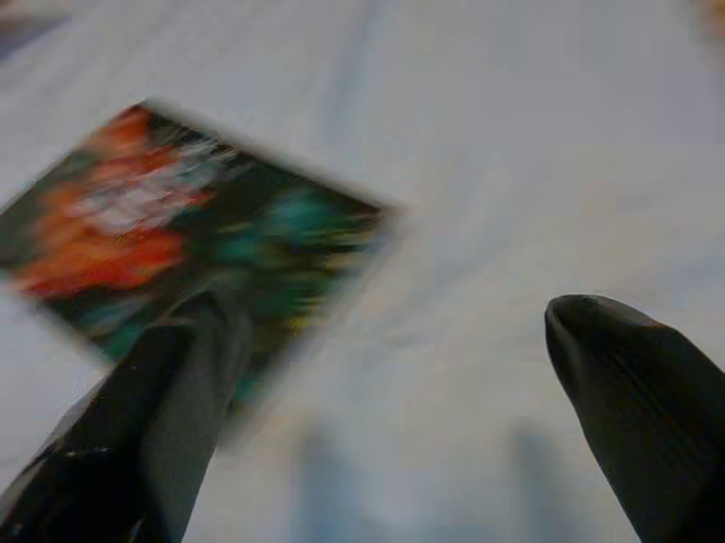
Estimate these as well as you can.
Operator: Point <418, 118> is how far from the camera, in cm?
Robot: The depth is 30.6cm.
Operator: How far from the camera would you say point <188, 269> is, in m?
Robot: It's 0.243m away.
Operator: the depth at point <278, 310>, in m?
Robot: That's 0.224m.
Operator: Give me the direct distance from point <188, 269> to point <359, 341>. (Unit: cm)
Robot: My estimate is 10.0cm.
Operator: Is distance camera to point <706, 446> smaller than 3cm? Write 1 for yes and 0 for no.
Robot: 0
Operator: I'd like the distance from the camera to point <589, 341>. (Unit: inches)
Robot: Close to 3.3in.
